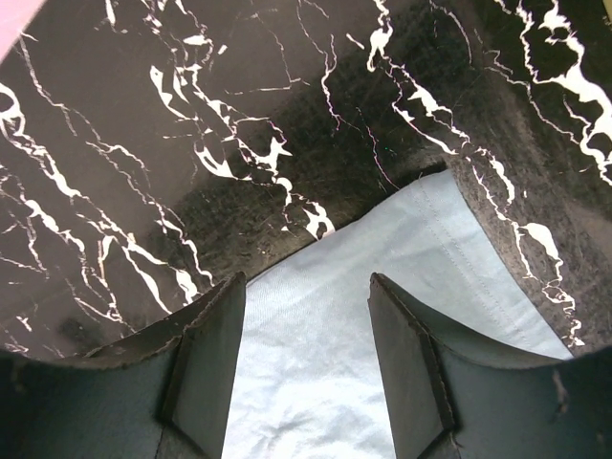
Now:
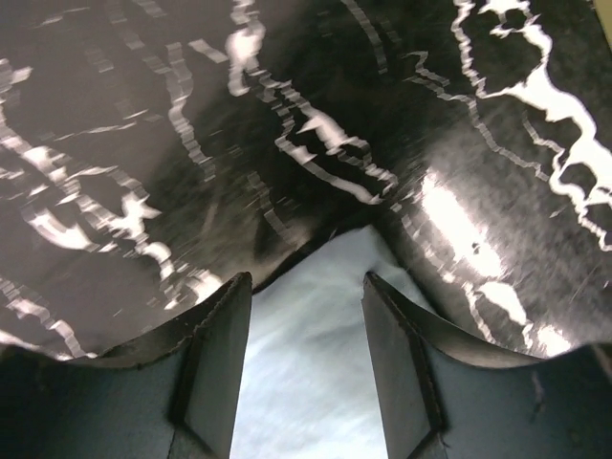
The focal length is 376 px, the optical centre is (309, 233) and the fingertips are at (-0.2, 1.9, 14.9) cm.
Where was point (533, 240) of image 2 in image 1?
[566, 190]
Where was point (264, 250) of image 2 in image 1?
[366, 186]
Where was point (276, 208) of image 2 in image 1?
[381, 155]
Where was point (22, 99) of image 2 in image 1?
[213, 67]
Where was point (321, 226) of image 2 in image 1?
[412, 169]
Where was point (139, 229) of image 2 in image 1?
[275, 165]
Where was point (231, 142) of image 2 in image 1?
[357, 104]
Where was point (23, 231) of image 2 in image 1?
[190, 161]
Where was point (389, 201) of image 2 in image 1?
[465, 153]
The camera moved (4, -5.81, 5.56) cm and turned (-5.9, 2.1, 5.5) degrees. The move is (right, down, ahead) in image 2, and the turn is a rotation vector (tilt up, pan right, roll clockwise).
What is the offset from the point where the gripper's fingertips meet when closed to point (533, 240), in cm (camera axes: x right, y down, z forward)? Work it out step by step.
Same point in image 1: (566, 190)
Lens distortion: small
Without the rotation = (566, 190) rotated by (5.9, -2.1, -5.5) degrees = (544, 128)
Shift in y = 128 - 240 = -112 px
Pixels from centre = 128 - 233 = -105 px
Depth = (focal length × move down - pixels from centre × move ahead) / shift = (376 × (-5.81) - (-105) × 5.56) / (-112) = (-2184.56 - (-583.8)) / (-112) = -1600.76 / (-112) = 14.3 cm
Right of the camera = (x - centre x) × depth / focal length = (533 - 309) × 14.3 / 376 = 8.5 cm
Down from the camera = (y - centre y) × depth / focal length = (240 - 233) × 14.3 / 376 = 0.3 cm
Offset = (right, down, depth) - fingertips = (8.5, 0.3, 14.3) - (-0.2, 1.9, 14.9) = (8.7, -1.6, -0.6) cm
Would the fingertips close on that exact spot? no
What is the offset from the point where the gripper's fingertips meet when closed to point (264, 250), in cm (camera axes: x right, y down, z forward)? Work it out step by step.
Same point in image 1: (366, 186)
Lens distortion: small
Without the rotation = (366, 186) rotated by (5.9, -2.1, -5.5) degrees = (346, 142)
Shift in y = 142 - 250 = -108 px
Pixels from centre = 142 - 233 = -91 px
Depth = (focal length × move down - pixels from centre × move ahead) / shift = (376 × (-5.81) - (-91) × 5.56) / (-108) = (-2184.56 - (-505.96)) / (-108) = -1678.6 / (-108) = 15.5 cm
Right of the camera = (x - centre x) × depth / focal length = (264 - 309) × 15.5 / 376 = -1.9 cm
Down from the camera = (y - centre y) × depth / focal length = (250 - 233) × 15.5 / 376 = 0.7 cm
Offset = (right, down, depth) - fingertips = (-1.9, 0.7, 15.5) - (-0.2, 1.9, 14.9) = (-1.7, -1.2, 0.6) cm
Would the fingertips close on that exact spot? maybe
